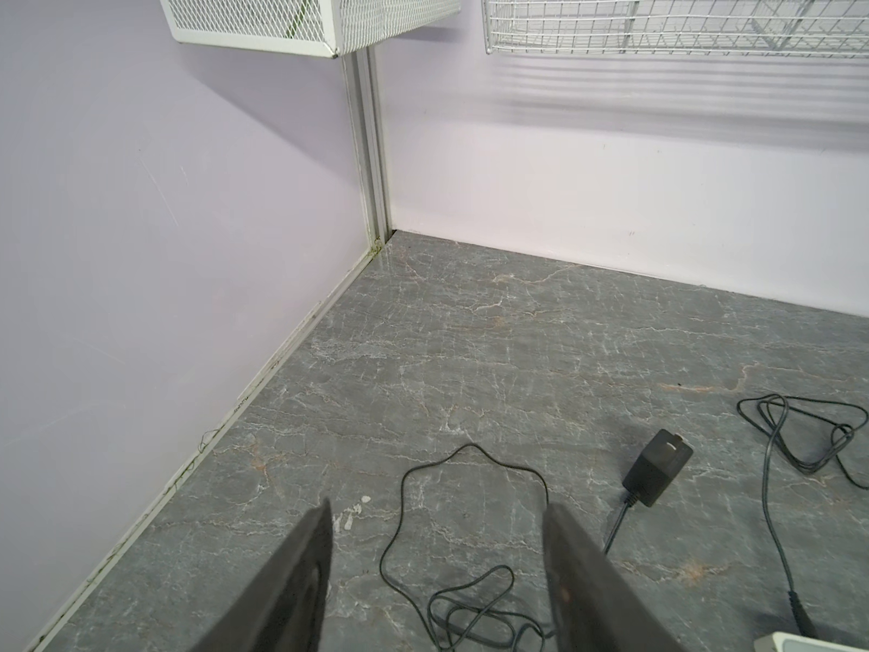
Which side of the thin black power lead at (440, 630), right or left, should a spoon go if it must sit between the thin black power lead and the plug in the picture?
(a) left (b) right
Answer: b
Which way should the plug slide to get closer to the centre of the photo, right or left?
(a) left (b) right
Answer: a
